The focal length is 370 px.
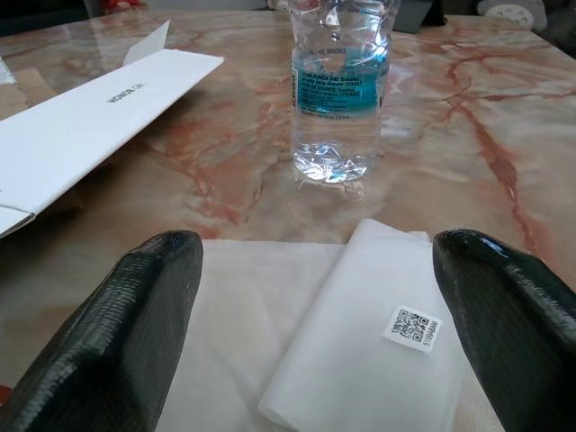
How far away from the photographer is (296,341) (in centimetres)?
13.0

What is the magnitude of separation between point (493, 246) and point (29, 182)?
0.523ft

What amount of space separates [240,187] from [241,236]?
0.153ft

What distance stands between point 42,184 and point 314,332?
0.390 ft

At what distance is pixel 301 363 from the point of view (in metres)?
0.123

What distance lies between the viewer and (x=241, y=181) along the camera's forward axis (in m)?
0.224

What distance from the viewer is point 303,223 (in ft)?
0.619

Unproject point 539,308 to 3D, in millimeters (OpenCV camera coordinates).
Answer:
(43, 16, 61)

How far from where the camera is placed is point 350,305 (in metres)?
0.141

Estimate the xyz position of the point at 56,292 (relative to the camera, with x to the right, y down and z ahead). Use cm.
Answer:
(-9.8, 3.3, 15.3)

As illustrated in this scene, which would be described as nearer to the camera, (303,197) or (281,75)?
(303,197)

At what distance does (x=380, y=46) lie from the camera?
0.587 ft

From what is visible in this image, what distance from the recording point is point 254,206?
0.202 m

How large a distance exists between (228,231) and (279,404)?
0.302ft

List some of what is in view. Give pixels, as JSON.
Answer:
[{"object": "thin clear plastic packet", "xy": [360, 332]}]

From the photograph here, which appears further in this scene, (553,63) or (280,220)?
(553,63)

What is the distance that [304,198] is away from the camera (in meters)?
0.208

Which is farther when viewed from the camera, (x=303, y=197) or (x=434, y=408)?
(x=303, y=197)
